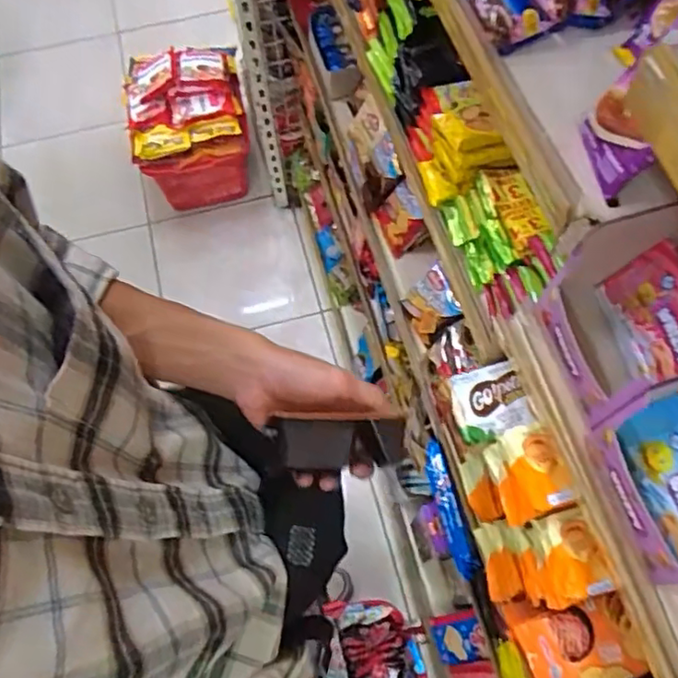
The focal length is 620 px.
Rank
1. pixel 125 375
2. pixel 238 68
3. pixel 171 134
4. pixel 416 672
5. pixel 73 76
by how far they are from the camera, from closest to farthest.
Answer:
pixel 125 375, pixel 416 672, pixel 171 134, pixel 238 68, pixel 73 76

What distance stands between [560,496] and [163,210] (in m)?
1.476

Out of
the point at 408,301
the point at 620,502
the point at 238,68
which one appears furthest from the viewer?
the point at 238,68

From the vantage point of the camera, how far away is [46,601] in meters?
0.259

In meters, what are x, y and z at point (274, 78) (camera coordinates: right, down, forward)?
(-0.144, -0.579, 1.370)

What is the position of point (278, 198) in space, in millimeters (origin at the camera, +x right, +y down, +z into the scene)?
(-161, -374, 1640)

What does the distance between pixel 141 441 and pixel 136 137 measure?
1.269 m

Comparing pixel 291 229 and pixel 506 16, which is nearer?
pixel 506 16

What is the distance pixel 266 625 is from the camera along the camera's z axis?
0.459 m

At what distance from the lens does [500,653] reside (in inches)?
30.84

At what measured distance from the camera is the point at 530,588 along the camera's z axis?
539mm

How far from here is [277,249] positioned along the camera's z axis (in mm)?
1627

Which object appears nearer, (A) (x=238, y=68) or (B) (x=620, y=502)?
(B) (x=620, y=502)

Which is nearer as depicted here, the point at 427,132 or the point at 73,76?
the point at 427,132

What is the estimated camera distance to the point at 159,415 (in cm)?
45.0

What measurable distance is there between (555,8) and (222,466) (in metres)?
0.426

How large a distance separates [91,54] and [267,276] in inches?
44.18

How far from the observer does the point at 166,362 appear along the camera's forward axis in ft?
1.543

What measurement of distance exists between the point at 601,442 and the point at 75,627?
34.3cm

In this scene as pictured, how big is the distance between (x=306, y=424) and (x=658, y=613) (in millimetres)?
265

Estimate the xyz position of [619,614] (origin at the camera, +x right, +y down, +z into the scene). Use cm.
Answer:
(23.4, 23.0, 51.4)

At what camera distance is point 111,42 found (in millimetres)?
2044

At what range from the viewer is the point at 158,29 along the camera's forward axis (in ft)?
6.641
